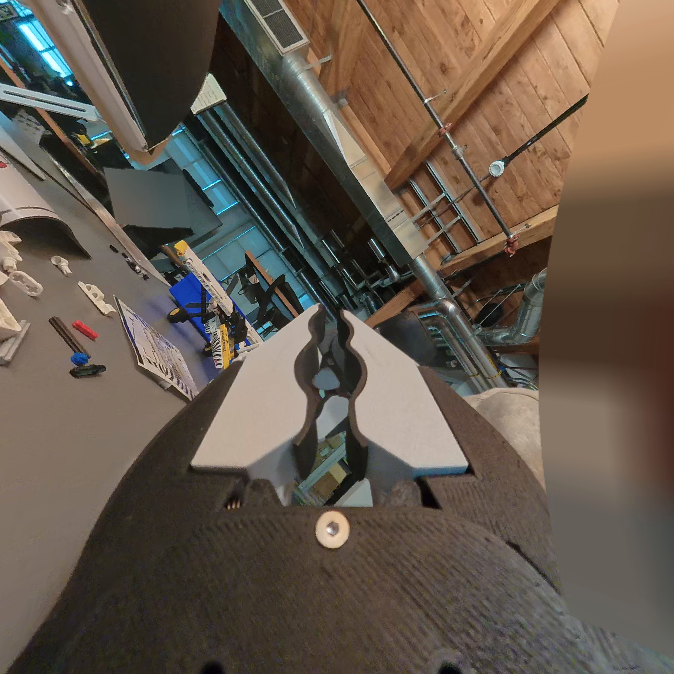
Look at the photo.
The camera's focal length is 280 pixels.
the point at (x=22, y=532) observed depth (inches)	3.2
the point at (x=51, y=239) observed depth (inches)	10.5
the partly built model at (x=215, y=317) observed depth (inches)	19.1
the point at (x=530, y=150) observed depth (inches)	90.9
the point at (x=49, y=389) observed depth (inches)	5.1
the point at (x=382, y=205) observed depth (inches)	115.8
